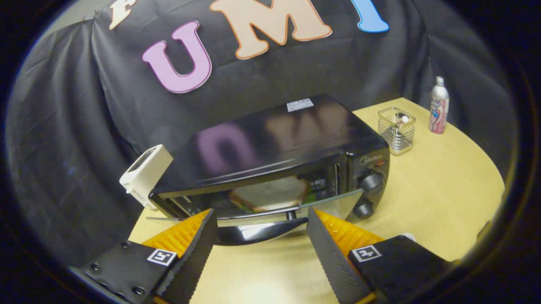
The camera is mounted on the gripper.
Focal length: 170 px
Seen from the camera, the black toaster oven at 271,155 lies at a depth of 8.1 inches.
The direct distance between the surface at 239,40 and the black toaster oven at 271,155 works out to 20.5 inches.
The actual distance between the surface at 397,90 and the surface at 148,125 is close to 45.6 inches.
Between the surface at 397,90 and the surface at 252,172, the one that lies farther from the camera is the surface at 397,90.
